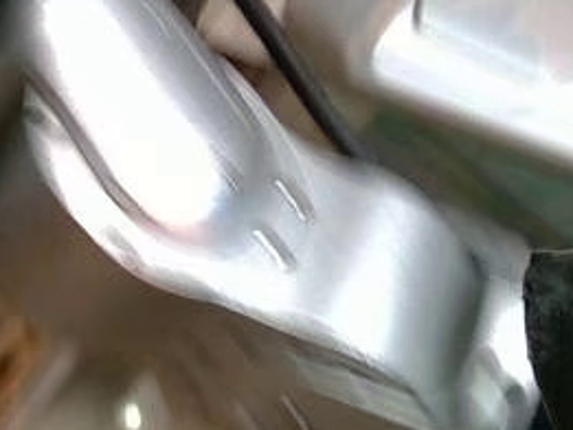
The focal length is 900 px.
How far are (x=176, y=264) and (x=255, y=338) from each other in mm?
19

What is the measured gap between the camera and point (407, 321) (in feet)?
0.535

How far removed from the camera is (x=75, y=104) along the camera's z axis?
143 millimetres

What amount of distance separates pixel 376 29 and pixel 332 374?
298mm

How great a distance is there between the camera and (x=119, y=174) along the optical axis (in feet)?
0.468

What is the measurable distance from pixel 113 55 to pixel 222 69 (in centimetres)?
2.5

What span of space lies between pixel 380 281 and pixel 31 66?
7.2 centimetres

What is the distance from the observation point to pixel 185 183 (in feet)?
0.483

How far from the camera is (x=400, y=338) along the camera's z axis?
0.527 ft

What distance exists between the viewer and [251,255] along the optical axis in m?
0.151

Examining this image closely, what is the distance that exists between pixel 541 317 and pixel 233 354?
0.209 feet

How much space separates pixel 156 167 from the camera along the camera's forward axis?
5.72 inches

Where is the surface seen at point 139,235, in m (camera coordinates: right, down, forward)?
(-0.024, 0.004, 0.144)

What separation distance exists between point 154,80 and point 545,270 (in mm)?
74

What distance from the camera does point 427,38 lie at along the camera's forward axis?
46.0 cm

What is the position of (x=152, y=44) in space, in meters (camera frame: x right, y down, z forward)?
(-0.023, -0.030, 0.154)

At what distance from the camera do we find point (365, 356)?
0.155 metres

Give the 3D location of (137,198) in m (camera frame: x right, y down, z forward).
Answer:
(-0.024, -0.003, 0.143)
